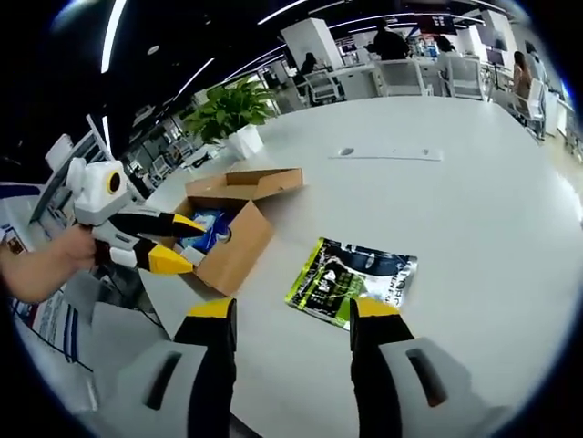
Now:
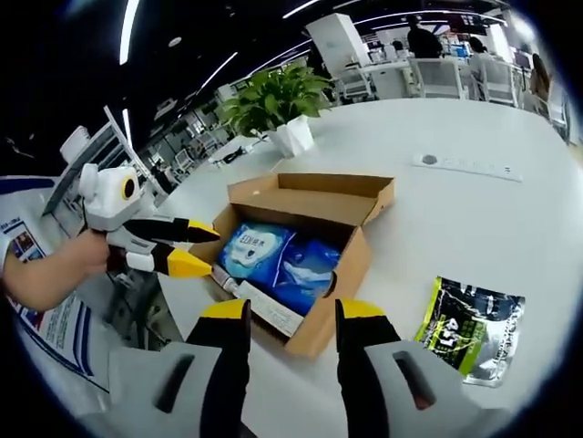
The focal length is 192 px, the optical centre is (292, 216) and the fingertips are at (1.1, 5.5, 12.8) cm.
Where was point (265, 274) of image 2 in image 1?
[202, 241]
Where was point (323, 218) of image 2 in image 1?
[235, 199]
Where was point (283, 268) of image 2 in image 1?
[214, 237]
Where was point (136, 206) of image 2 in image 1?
[122, 201]
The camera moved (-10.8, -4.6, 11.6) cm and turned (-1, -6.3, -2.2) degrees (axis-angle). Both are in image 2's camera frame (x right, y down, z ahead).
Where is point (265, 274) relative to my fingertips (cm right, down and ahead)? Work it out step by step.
Same point in image 1: (202, 241)
Lens distortion: small
Without the rotation = (202, 241) rotated by (1, 6.3, 2.2) degrees = (226, 234)
Parallax in y = 234 - 274 = -40 px
Pixels from centre = 234 - 216 = 18 px
Depth = (focal length × move down - pixels from centre × move ahead) / parallax = (192 × (-4.6) - 18 × 11.6) / (-40) = (-883.2 - 208.8) / (-40) = -1092 / (-40) = 27.3 cm
Right of the camera ≈ -4.0 cm
Down from the camera ≈ 8.5 cm
Offset = (right, down, depth) - fingertips = (-4.0, 8.5, 27.3) - (1.1, 5.5, 12.8) = (-5.1, 3.0, 14.5) cm
Between the fingers? no
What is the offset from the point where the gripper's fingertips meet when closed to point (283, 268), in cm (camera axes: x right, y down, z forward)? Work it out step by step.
Same point in image 1: (214, 237)
Lens distortion: too large to triangulate
Estimated depth ≈ 27.1 cm
Right of the camera ≈ -1.4 cm
Down from the camera ≈ 7.6 cm
Offset = (right, down, depth) - fingertips = (-1.4, 7.6, 27.1) - (1.1, 5.5, 12.8) = (-2.5, 2.1, 14.3) cm
Between the fingers? no
